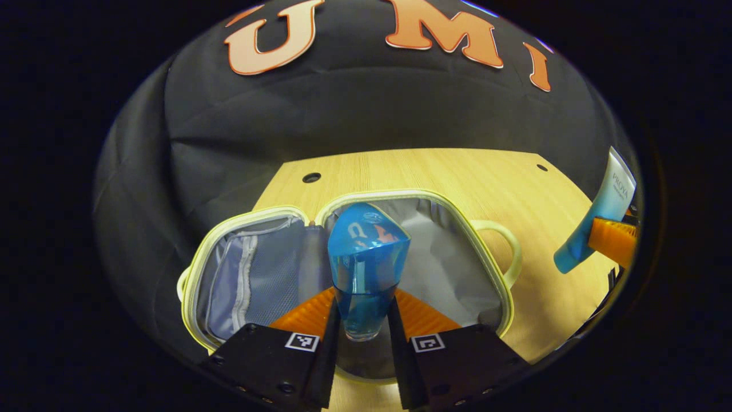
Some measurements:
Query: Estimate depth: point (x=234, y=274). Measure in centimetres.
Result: 23.5
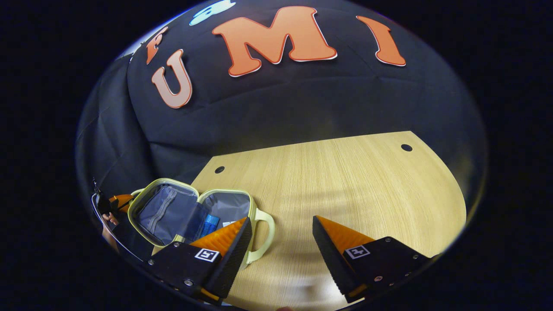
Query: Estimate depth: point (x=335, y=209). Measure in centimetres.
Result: 32.0
